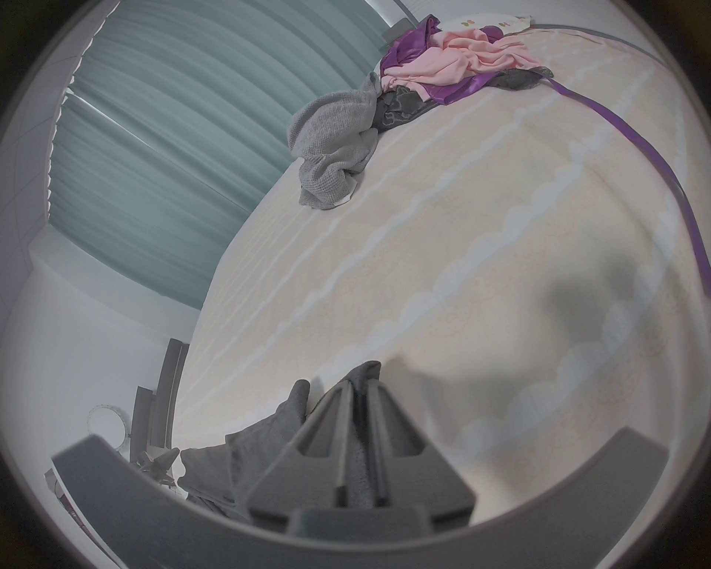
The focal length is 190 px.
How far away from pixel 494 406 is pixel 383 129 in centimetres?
39.6

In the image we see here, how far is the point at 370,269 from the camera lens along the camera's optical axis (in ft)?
0.51

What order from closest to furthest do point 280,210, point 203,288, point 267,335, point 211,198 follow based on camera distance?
point 267,335 < point 280,210 < point 211,198 < point 203,288

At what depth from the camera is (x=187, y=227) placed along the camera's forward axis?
126.1 centimetres

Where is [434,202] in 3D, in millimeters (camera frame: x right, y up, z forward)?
(64, 66, 141)

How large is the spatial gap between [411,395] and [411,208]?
141mm

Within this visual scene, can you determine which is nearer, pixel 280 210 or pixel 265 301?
pixel 265 301

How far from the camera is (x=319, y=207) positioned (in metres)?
0.27

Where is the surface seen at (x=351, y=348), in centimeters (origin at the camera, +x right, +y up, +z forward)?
(-0.3, -4.6, 13.4)

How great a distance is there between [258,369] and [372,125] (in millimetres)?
418

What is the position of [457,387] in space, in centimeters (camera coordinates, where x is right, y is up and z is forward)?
(5.0, -5.0, 8.0)

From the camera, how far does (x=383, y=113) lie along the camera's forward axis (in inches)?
10.48

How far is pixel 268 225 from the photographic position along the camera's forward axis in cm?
49.1

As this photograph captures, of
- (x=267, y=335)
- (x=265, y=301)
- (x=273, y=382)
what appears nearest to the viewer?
(x=273, y=382)

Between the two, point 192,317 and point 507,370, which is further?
point 192,317

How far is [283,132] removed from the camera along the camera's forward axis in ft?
3.39

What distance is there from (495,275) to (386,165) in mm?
201

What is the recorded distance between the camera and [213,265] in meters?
1.61

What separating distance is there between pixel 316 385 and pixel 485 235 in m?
0.16

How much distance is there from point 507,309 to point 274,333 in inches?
8.79

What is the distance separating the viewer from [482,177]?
0.12 metres

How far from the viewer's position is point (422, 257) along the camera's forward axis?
128mm

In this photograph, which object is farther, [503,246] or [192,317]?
[192,317]
